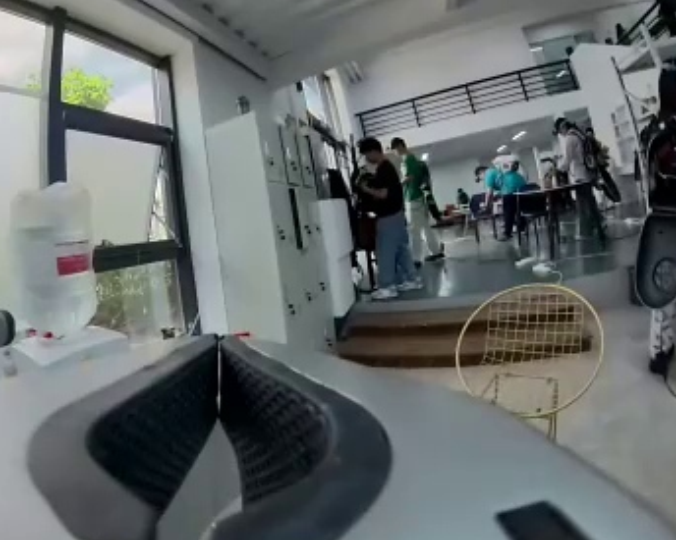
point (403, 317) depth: 9 feet.
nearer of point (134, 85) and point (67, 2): Point (67, 2).
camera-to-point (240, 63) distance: 7 feet.
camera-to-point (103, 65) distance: 4 feet.
